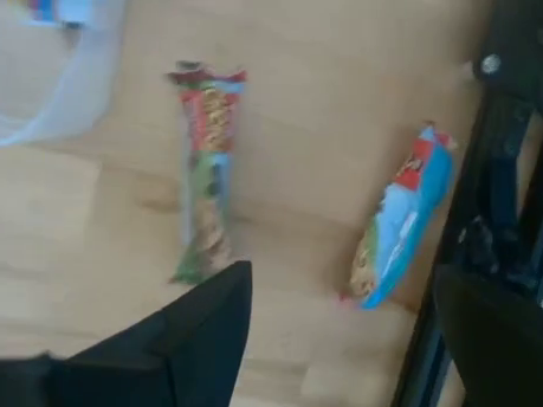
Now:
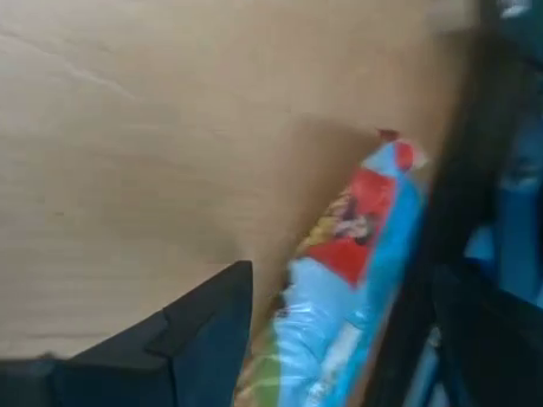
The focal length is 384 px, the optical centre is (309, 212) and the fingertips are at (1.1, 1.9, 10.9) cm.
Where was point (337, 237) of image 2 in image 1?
[406, 170]
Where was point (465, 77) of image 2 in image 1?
[479, 106]
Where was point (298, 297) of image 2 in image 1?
[387, 202]
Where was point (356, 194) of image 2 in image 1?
[415, 150]
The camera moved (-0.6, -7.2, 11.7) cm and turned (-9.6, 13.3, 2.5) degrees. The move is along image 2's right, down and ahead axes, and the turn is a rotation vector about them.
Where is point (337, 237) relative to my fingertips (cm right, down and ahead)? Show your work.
Same point in image 1: (406, 170)
Lens distortion: small
With the camera's turn undone = (406, 170) rotated by (9.6, -13.3, -2.5) degrees = (313, 103)
Disparity in y = 103 - 237 = -134 px
Pixels from centre = 103 - 212 = -109 px
Depth = (focal length · move down - pixels from centre · move ahead) / disparity = (384 · (-7.2) - (-109) · 11.7) / (-134) = (-2764.8 - (-1275.3)) / (-134) = -1489.5 / (-134) = 11.1 cm
Right of the camera = (x - centre x) · depth / focal length = (337 - 309) · 11.1 / 384 = 0.8 cm
Down from the camera = (y - centre y) · depth / focal length = (237 - 212) · 11.1 / 384 = 0.7 cm
From the fingertips = (right, down, depth) - fingertips = (0.8, 0.7, 11.1) - (1.1, 1.9, 10.9) = (-0.3, -1.2, 0.2) cm
Between the fingers? maybe
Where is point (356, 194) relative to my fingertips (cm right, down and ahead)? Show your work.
Same point in image 1: (415, 150)
Lens distortion: small
With the camera's turn undone = (415, 150) rotated by (9.6, -13.3, -2.5) degrees = (321, 82)
Disparity in y = 82 - 194 = -112 px
Pixels from centre = 82 - 212 = -130 px
Depth = (focal length · move down - pixels from centre · move ahead) / disparity = (384 · (-7.2) - (-130) · 11.7) / (-112) = (-2764.8 - (-1521)) / (-112) = -1243.8 / (-112) = 11.1 cm
Right of the camera = (x - centre x) · depth / focal length = (356 - 309) · 11.1 / 384 = 1.4 cm
Down from the camera = (y - centre y) · depth / focal length = (194 - 212) · 11.1 / 384 = -0.5 cm
From the fingertips = (right, down, depth) - fingertips = (1.4, -0.5, 11.1) - (1.1, 1.9, 10.9) = (0.3, -2.4, 0.2) cm
Between the fingers? no
